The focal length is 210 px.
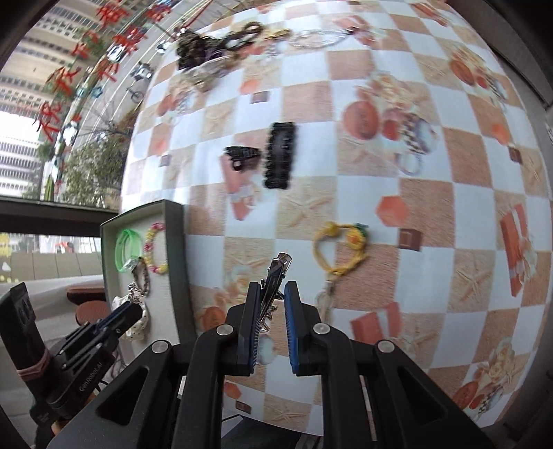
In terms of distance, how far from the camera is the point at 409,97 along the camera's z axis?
169mm

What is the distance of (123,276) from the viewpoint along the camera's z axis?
0.330 metres

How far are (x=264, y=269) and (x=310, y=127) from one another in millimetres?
168

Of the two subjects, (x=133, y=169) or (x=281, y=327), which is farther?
(x=133, y=169)

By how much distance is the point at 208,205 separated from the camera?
263mm

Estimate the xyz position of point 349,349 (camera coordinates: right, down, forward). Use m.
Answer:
(0.027, 0.039, 0.061)

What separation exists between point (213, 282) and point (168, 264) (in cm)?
6.1

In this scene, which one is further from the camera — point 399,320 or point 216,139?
point 216,139

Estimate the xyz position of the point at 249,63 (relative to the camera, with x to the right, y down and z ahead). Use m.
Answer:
(-0.034, -0.274, 0.254)

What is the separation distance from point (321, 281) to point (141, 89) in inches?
169.96

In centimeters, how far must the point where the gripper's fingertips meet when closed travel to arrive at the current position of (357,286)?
10.5

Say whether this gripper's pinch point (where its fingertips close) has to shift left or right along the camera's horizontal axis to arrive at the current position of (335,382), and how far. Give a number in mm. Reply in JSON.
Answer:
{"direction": "right", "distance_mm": 17}

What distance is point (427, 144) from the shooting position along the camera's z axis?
16.4cm

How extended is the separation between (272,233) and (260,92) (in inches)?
7.67

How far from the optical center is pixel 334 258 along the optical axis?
0.202m

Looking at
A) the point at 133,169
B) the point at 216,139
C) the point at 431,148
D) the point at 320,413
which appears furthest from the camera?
the point at 133,169

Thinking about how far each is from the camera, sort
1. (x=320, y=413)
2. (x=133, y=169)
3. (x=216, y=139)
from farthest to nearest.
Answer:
(x=133, y=169), (x=216, y=139), (x=320, y=413)

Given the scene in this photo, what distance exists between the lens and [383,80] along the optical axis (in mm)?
180

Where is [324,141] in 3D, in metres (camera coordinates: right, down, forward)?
(0.058, -0.102, 0.209)

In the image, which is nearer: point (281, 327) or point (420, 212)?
point (420, 212)

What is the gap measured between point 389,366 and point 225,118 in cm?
31.1

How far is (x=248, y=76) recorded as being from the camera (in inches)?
9.94

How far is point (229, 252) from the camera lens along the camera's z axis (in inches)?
9.74

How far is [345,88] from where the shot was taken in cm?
20.0

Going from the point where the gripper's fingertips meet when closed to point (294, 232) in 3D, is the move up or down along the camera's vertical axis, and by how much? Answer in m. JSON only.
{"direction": "up", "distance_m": 0.040}

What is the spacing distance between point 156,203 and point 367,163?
268 millimetres

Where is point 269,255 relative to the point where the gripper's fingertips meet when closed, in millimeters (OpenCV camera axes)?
(-3, -15, 99)
